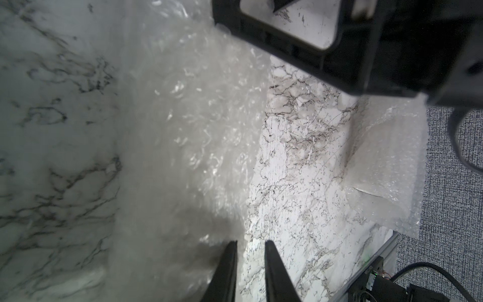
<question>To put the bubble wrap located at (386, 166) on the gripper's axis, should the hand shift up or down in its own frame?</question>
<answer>down</answer>
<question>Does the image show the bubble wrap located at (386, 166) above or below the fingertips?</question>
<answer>above</answer>
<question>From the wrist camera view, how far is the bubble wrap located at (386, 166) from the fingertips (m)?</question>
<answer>0.262</answer>
